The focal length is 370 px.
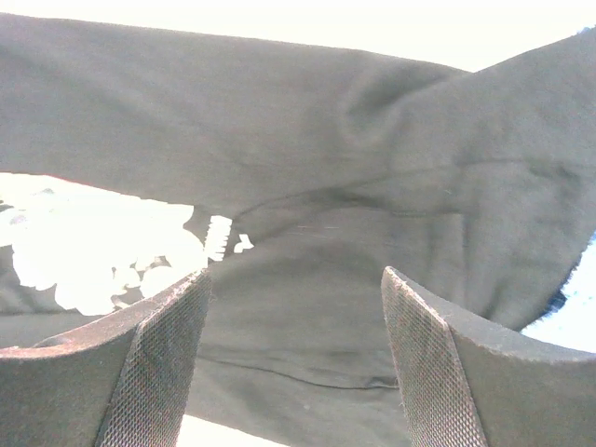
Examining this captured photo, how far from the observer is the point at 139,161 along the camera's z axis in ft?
0.917

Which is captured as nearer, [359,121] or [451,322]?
[451,322]

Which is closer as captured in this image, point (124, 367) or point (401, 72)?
point (124, 367)

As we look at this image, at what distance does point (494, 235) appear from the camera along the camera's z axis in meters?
0.235

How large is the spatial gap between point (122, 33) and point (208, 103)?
84 mm

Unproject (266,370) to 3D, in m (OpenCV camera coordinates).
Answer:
(-0.025, 0.111, 0.285)

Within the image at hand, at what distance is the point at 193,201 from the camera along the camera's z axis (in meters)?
0.275

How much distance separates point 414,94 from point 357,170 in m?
0.061

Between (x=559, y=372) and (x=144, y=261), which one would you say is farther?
(x=144, y=261)

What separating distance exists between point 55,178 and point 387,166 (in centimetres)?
26.4

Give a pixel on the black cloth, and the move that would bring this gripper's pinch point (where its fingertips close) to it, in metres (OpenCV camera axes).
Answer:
(326, 196), offset (0.021, -0.041, 0.108)

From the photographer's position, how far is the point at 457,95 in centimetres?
23.2

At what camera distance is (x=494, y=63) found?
22.5 centimetres

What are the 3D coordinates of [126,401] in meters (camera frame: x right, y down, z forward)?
(-0.037, 0.038, 0.078)

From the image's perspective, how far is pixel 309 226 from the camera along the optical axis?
0.263 meters

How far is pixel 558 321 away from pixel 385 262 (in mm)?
107

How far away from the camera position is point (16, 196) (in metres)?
0.306

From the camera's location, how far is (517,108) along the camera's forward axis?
0.736ft
